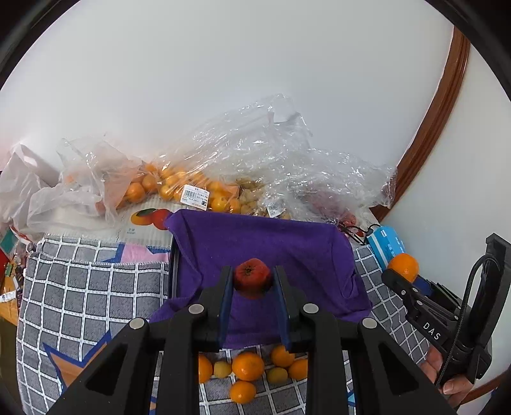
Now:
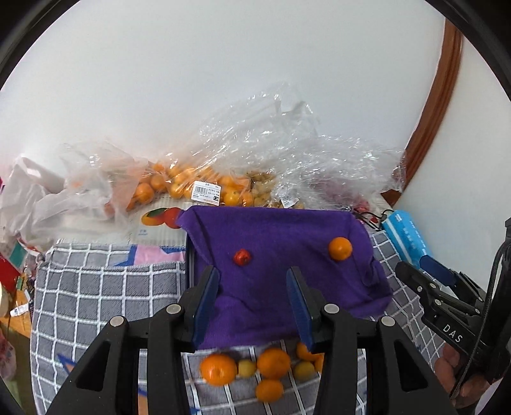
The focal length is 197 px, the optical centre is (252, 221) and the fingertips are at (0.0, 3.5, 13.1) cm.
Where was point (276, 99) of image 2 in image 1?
[270, 110]
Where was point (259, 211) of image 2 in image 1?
[245, 218]
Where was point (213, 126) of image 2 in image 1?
[207, 132]
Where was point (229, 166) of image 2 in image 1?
[219, 172]
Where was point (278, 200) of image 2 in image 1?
[265, 209]
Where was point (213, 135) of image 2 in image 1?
[206, 141]
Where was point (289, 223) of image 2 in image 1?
[274, 232]
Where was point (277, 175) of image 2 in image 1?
[265, 185]
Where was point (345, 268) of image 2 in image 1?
[325, 279]
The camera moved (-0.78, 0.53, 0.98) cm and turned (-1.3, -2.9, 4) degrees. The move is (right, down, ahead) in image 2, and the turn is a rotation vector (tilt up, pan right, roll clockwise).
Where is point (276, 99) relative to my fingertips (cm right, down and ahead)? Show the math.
Same point in image 1: (270, 110)
Lens distortion: too large to triangulate
Estimated depth ≈ 25.4 cm
Right of the camera ≈ 3.6 cm
Down from the camera ≈ -18.4 cm
From the fingertips = (right, down, depth) − fingertips = (3.6, -18.4, 25.4) − (0.0, 3.5, 13.1) = (3.6, -21.9, 12.3) cm
Between the fingers? no
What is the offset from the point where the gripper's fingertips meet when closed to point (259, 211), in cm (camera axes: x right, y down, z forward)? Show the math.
Same point in image 1: (245, 218)
Lens distortion: small
With the camera's turn undone = (245, 218) rotated by (1.3, 2.9, -4) degrees = (255, 214)
Shift in x = 255 − 259 = -4 px, too small to triangulate
Estimated depth ≈ 33.6 cm
Right of the camera = (x − centre x) × depth ÷ focal length = (259 − 252) × 33.6 ÷ 197 = 1.2 cm
Down from the camera = (y − centre y) × depth ÷ focal length = (211 − 221) × 33.6 ÷ 197 = -1.7 cm
From the fingertips = (right, down, depth) − fingertips = (1.2, -1.7, 33.6) − (0.0, 3.5, 13.1) = (1.2, -5.2, 20.5) cm
Between the fingers? no
